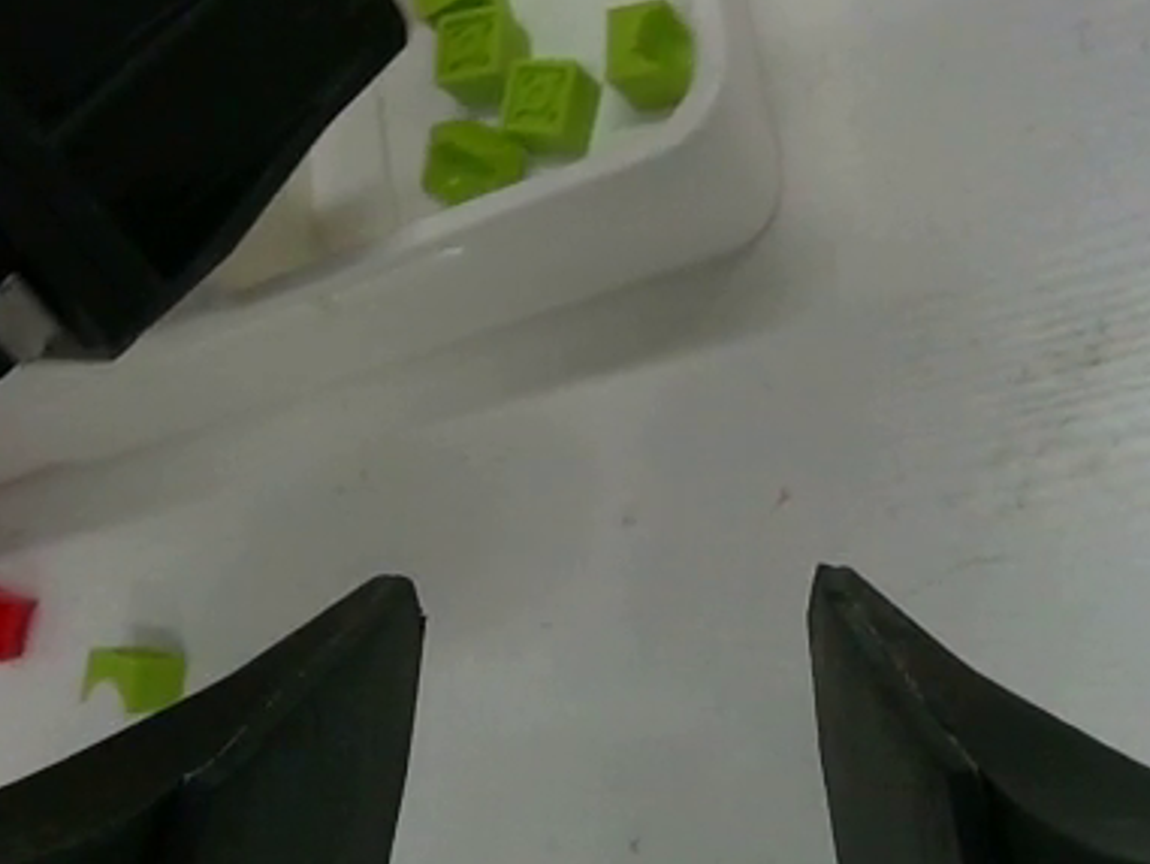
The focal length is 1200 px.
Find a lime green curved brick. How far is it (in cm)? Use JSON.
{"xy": [653, 43], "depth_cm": 24.2}
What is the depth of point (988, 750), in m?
0.088
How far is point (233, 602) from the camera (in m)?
0.282
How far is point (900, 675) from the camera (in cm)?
10.6
